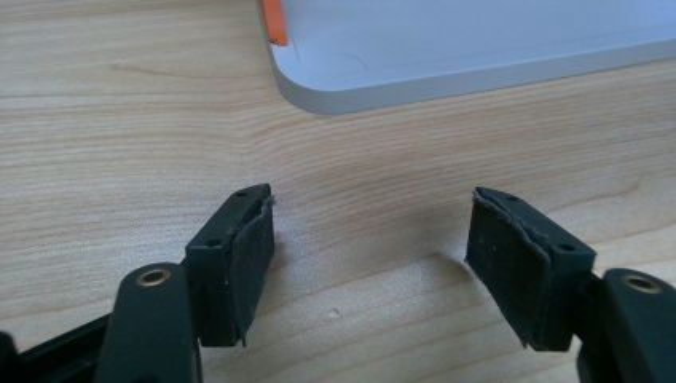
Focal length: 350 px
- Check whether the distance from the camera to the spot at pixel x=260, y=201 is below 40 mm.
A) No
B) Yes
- A
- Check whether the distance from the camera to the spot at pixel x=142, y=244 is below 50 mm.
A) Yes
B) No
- B
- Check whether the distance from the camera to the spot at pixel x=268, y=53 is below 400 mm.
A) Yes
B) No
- A
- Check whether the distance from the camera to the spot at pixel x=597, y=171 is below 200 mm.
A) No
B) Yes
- B
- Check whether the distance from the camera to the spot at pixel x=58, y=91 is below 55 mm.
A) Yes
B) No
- B
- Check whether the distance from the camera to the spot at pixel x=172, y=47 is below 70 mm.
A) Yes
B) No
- B
